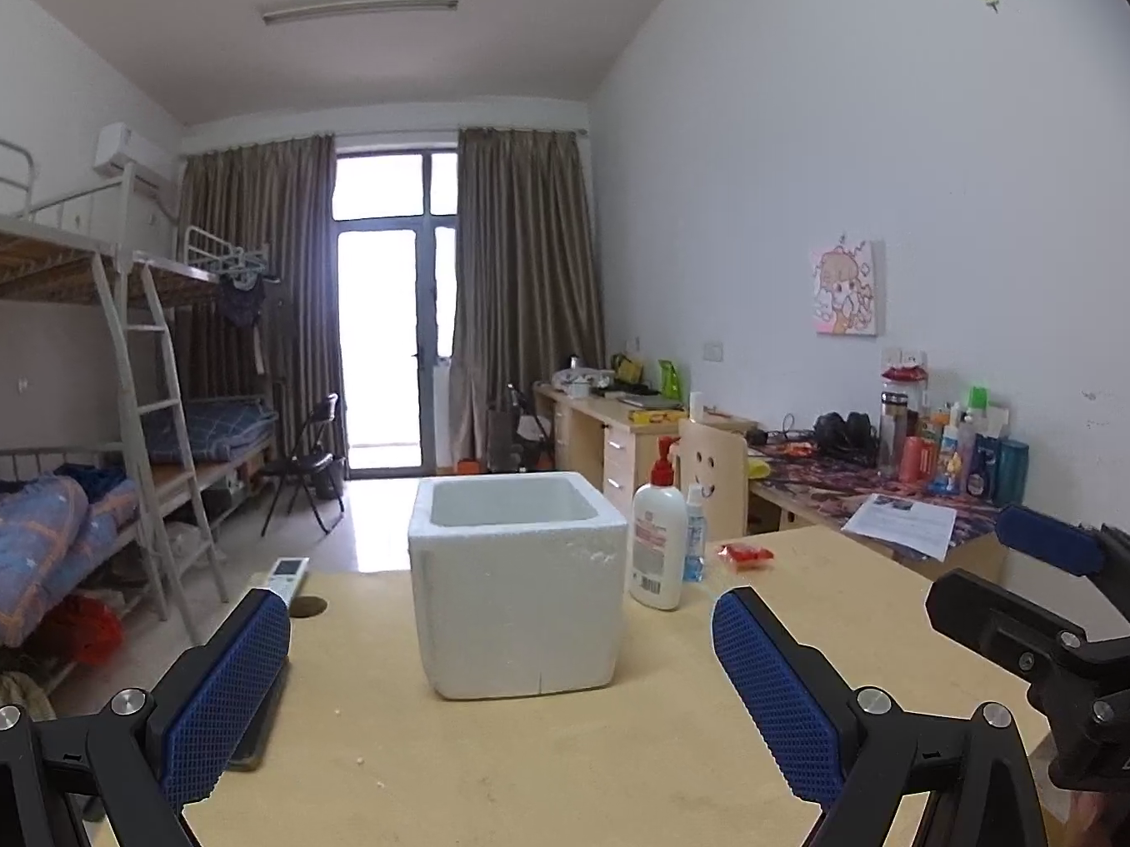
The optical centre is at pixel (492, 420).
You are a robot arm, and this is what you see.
In the camera's frame, with x forward, y left, z up, what is the (x, y, z) position of the remote control in centimetres?
[60.6, 28.1, -17.1]

Relative to the camera, where is the small red soft packet? Axes are x forward, y left, z up; units are centimetres.
[64.0, -33.7, -15.5]

Estimate the offset from the camera to the white lotion pump bottle in centimetres, expressed along x forward, y left, z up.
[54.2, -17.5, -10.3]

